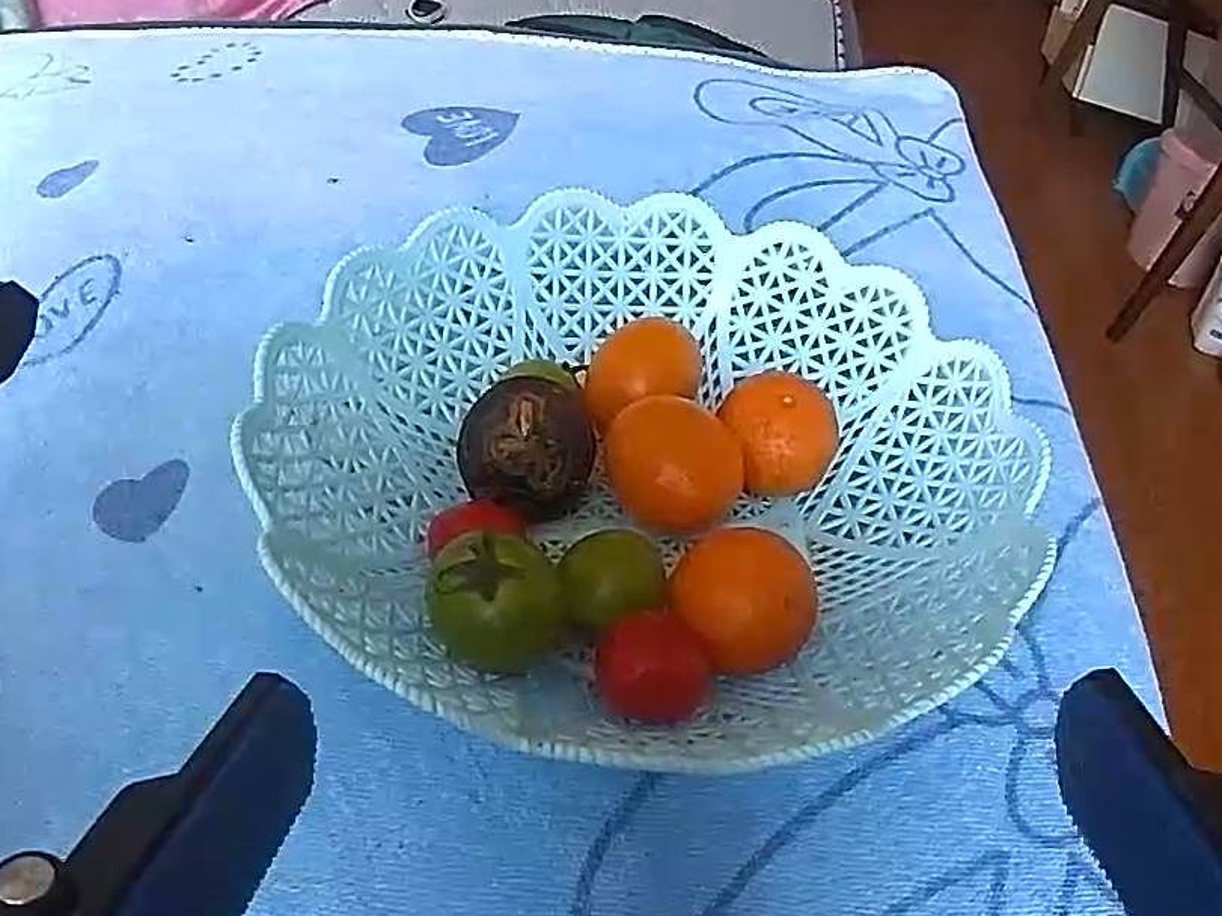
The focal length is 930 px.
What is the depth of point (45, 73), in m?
0.488
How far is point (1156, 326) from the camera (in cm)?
183.7
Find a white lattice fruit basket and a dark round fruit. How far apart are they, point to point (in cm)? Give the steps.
White lattice fruit basket: at (925, 541), depth ≈ 26.0 cm
Dark round fruit: at (523, 446), depth ≈ 25.1 cm
Offset in the image plane ≈ 11.7 cm
Depth offset = 26.0 - 25.1 = 0.9 cm
Distance = √(offset in the image plane² + depth offset²) = √(11.7² + 0.9²) = 11.7 cm
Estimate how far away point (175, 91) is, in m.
0.483
